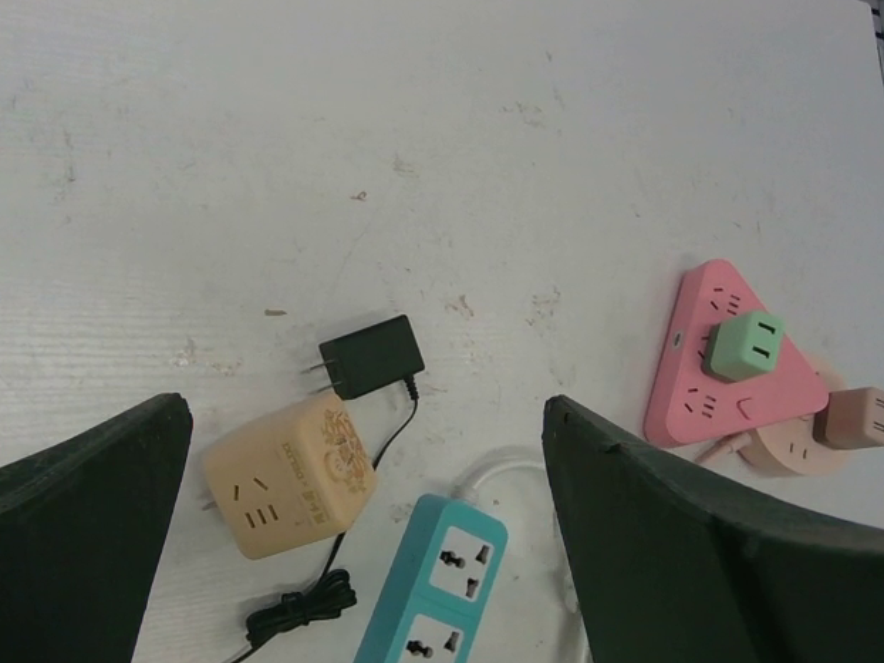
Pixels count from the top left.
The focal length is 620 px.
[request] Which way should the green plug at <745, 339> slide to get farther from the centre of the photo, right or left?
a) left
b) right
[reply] b)
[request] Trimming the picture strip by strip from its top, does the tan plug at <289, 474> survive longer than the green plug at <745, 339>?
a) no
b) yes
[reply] b)
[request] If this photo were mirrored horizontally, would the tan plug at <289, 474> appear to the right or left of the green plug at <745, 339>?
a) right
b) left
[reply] a)
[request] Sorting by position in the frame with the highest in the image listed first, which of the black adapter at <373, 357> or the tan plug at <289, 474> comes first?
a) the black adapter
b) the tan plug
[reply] a)
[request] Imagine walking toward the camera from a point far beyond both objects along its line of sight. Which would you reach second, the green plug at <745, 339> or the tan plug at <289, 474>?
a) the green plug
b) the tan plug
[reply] b)
